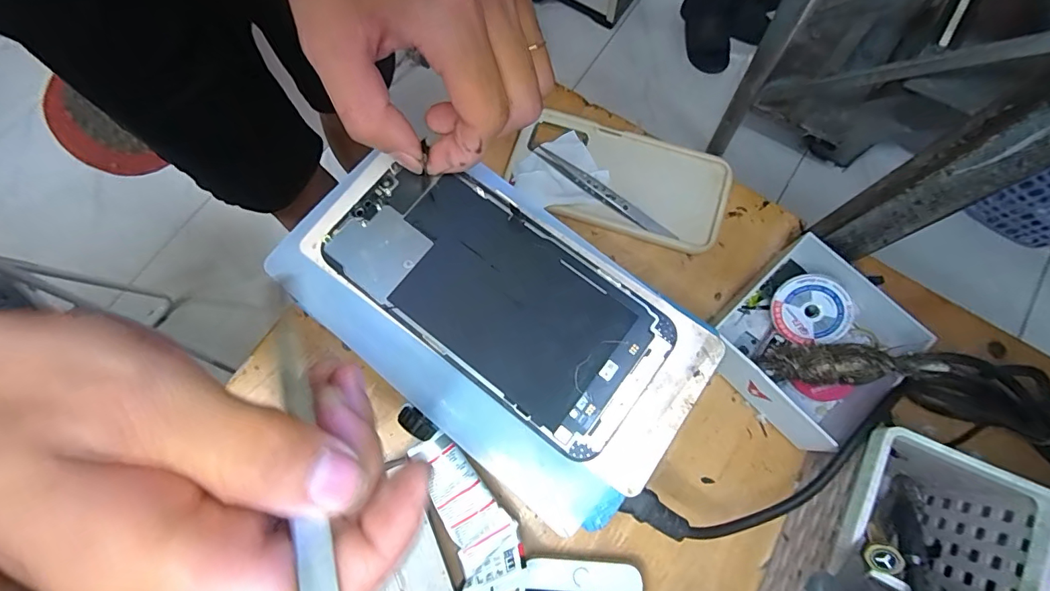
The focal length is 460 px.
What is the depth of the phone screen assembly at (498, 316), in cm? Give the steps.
Endpoints: (340, 222), (610, 436)
Actual size: about 15.8 cm
Size in pixels = sqrt((610 - 340)^2 + (436 - 222)^2) = 345 px
Depth = focal length * actual size / size in pixels = 460 * 15.8 / 345 = 21.1 cm
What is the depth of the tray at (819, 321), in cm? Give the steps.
Endpoints: (748, 286), (877, 404)
Actual size: about 11.6 cm
Size in pixels = sqrt((877 - 748)^2 + (404 - 286)^2) = 175 px
Depth = focal length * actual size / size in pixels = 460 * 11.6 / 175 = 30.5 cm
